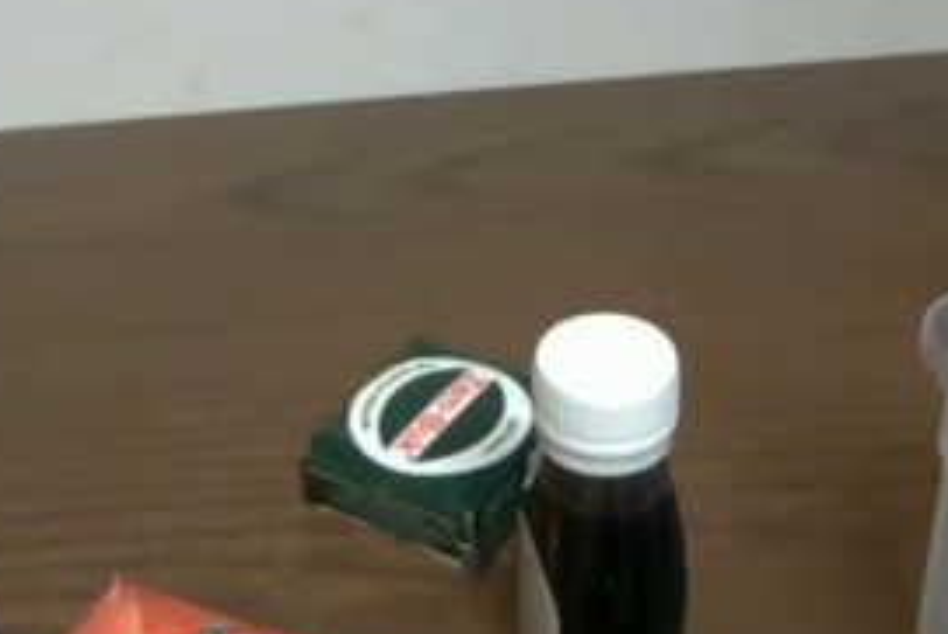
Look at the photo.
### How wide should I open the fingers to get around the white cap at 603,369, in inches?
Around 1.1 inches across.

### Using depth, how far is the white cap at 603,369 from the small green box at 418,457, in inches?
Looks like 4.9 inches.

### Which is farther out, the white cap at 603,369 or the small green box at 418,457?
Probably the small green box.

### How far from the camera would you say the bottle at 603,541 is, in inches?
Looks like 9.3 inches.

